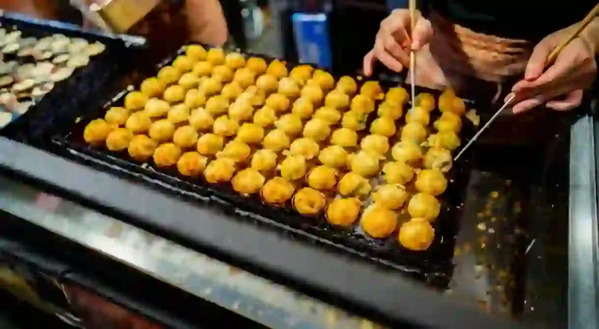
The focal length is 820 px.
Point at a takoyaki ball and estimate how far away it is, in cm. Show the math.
Position in the image: (416, 234)
Edge pixels: (399, 234), (434, 235)
Size in pixels = √((434 - 399)² + (235 - 234)²) = 35 px
Actual size ≈ 4.2 cm
Depth = focal length × actual size / size in pixels = 820 × 4.2 / 35 = 98.4 cm
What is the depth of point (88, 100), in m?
1.241
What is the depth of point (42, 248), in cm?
110.5
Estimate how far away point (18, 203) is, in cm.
104.1
